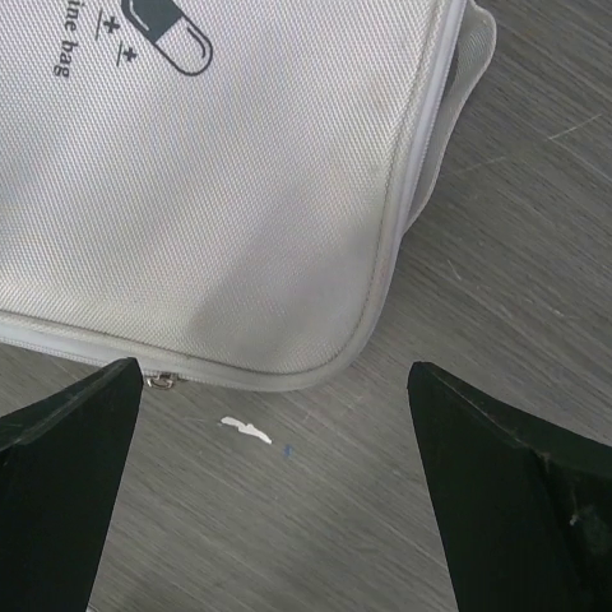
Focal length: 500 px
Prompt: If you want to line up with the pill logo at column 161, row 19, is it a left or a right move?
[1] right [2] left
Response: [2]

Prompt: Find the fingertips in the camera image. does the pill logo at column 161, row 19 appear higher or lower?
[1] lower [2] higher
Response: [2]

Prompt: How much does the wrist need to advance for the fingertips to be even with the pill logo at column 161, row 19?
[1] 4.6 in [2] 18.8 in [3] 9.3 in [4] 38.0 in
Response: [1]

